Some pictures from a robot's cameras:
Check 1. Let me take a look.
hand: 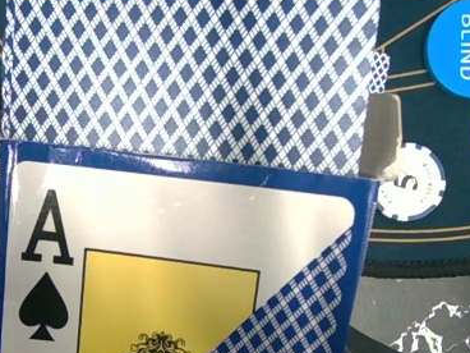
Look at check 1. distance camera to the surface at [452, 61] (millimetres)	298
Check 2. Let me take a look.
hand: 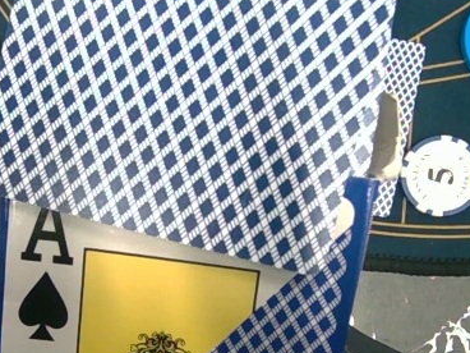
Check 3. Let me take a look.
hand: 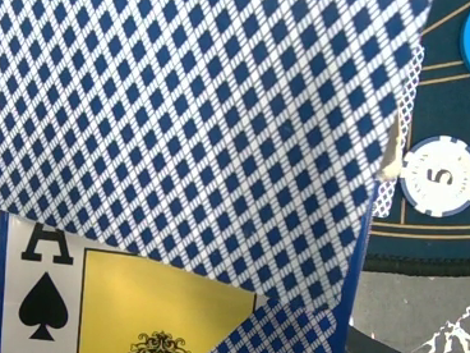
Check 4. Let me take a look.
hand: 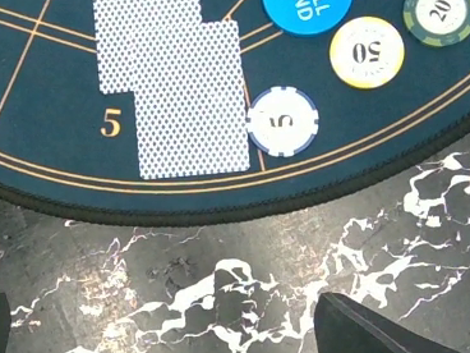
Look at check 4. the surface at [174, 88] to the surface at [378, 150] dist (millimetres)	120
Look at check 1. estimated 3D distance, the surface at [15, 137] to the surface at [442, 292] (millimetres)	262
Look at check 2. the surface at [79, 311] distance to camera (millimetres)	95
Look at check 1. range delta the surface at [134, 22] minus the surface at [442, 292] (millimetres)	-205
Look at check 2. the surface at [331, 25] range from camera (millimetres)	95
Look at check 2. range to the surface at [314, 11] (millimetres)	95
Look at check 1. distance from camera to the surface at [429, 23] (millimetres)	302
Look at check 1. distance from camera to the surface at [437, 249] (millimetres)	298
